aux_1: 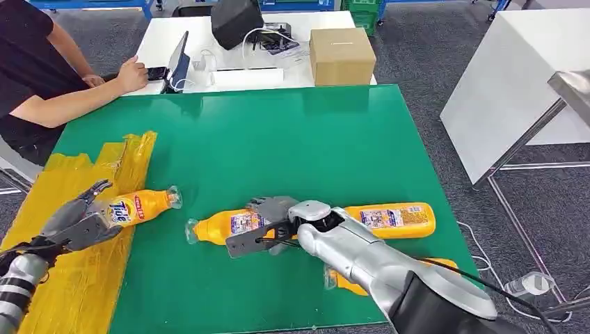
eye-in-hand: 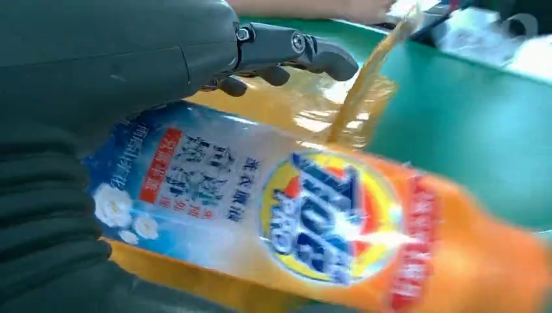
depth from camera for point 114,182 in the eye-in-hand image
I'd say 5.3 inches.

